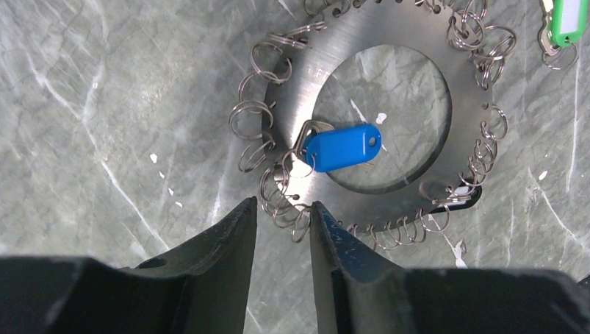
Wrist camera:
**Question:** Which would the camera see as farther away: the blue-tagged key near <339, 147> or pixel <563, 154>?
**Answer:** Pixel <563, 154>.

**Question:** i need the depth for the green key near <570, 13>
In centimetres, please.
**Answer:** 18.5 cm.

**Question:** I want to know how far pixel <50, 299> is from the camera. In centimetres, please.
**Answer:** 3.2 cm.

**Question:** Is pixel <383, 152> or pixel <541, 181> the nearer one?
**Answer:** Pixel <383, 152>.

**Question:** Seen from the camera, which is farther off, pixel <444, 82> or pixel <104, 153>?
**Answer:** Pixel <444, 82>.

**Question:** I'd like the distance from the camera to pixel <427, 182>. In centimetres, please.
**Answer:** 20.6 cm.

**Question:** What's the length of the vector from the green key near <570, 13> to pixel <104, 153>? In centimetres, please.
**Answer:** 27.4 cm.

